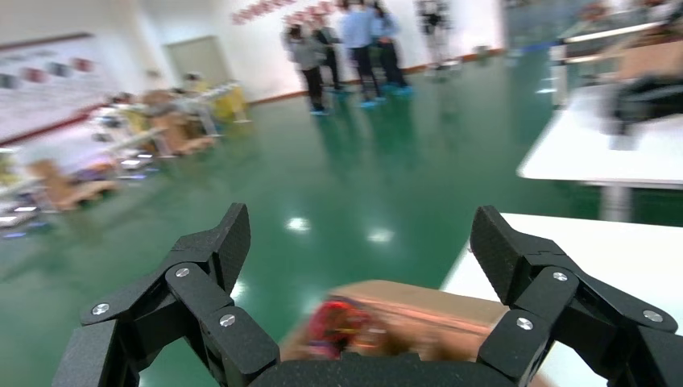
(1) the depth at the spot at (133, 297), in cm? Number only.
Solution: 9.6
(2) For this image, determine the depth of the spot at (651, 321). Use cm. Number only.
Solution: 8.9
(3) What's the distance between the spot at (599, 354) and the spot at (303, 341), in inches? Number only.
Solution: 18.3
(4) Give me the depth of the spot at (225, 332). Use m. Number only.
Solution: 0.083
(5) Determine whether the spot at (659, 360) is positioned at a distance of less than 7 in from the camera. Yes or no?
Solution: yes
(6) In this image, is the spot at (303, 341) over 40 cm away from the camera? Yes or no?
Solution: yes
